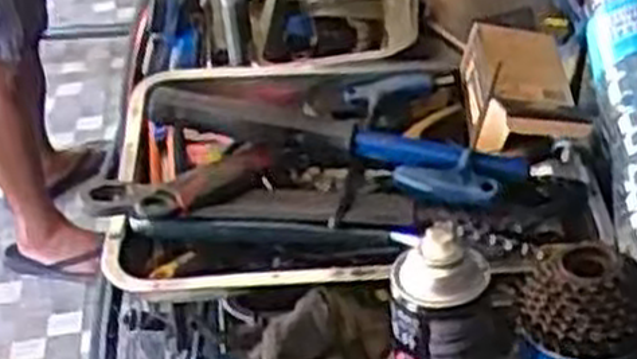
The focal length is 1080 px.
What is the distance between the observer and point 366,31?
4.490ft

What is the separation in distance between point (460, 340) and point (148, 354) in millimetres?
1467

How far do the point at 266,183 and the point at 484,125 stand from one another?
7.35 inches

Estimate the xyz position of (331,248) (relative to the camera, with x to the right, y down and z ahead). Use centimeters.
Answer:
(1.0, 5.4, 85.4)

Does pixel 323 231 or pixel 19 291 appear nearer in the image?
pixel 323 231

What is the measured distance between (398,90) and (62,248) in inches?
61.59

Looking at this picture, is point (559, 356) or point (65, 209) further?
point (65, 209)

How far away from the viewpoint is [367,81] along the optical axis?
3.374 ft

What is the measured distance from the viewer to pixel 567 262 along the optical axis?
2.479 feet

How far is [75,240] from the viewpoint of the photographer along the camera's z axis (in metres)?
2.459

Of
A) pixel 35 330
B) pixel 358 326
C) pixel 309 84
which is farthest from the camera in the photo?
pixel 35 330

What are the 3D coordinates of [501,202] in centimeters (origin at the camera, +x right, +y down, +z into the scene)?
(14.4, 1.8, 84.4)

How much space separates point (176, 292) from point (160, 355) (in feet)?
4.192

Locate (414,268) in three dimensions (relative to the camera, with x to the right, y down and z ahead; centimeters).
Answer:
(6.1, 5.7, 68.9)

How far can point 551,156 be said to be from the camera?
882 mm

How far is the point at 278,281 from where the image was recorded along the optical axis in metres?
0.837

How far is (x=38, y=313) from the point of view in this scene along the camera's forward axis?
2.326m

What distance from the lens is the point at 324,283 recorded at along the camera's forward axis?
2.696 feet

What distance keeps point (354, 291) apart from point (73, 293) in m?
1.621

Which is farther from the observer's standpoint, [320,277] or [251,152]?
[251,152]

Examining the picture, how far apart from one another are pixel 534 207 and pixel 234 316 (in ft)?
0.847

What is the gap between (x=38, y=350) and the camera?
2.295 metres

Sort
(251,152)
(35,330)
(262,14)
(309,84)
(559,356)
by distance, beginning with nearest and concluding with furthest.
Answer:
(559,356) < (251,152) < (309,84) < (262,14) < (35,330)
